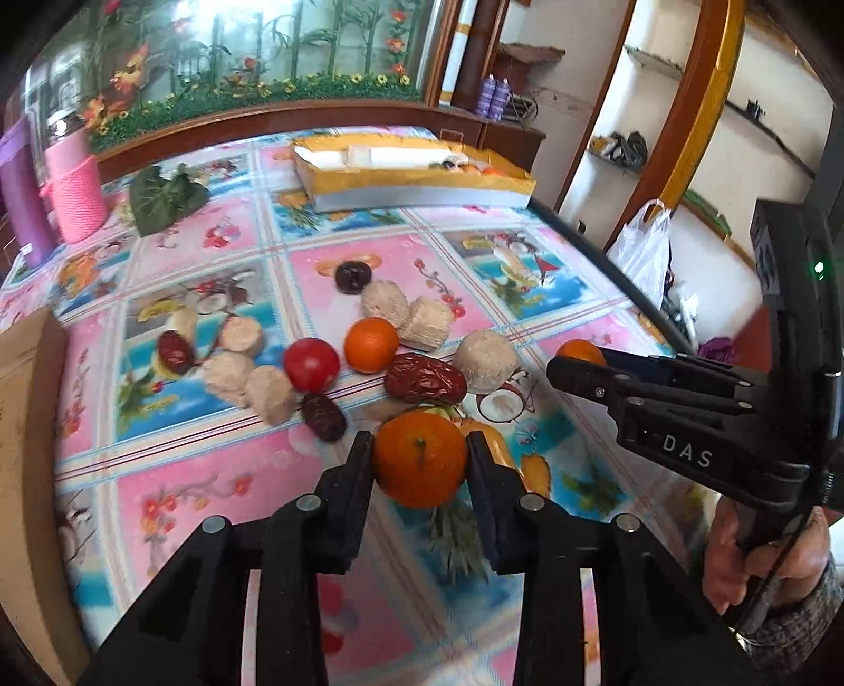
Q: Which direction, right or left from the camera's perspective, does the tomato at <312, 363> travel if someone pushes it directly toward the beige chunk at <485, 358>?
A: Right.
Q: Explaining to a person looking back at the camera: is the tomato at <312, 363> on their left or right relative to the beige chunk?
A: Right.
